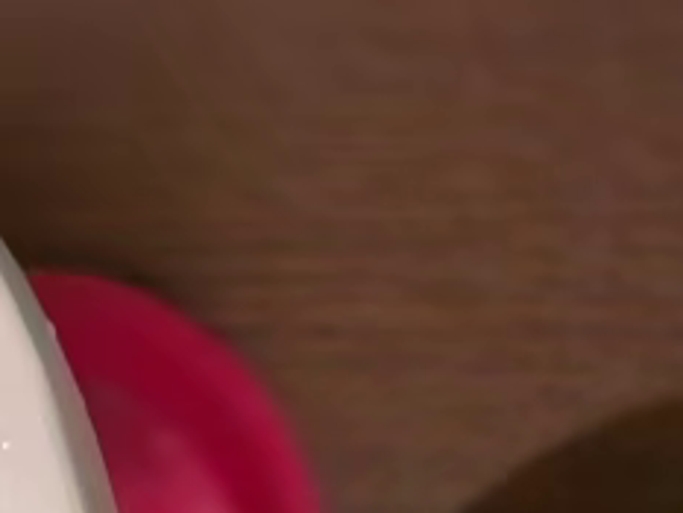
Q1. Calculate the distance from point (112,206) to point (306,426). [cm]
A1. Straight line: 5.9cm.

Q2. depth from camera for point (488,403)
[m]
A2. Close to 0.185m.

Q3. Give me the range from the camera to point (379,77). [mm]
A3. Its depth is about 204mm.

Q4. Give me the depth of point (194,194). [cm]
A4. Estimated at 19.3cm.

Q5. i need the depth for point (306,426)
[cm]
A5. 18.0cm from the camera.

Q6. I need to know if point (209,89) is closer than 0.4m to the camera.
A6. yes

